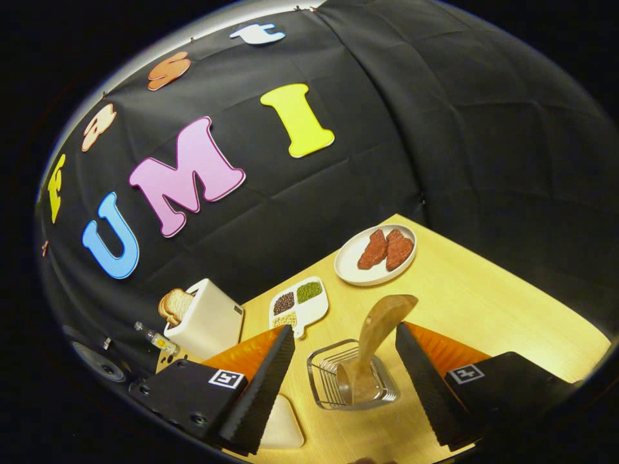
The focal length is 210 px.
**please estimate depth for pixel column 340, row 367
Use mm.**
188 millimetres.

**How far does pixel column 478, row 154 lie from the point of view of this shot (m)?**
0.483 metres.

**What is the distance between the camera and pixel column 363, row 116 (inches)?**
26.0 inches.

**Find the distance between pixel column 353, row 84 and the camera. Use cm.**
61.6 centimetres.

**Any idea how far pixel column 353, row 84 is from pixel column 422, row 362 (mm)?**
938 millimetres.

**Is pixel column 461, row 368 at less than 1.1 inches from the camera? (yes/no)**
No.

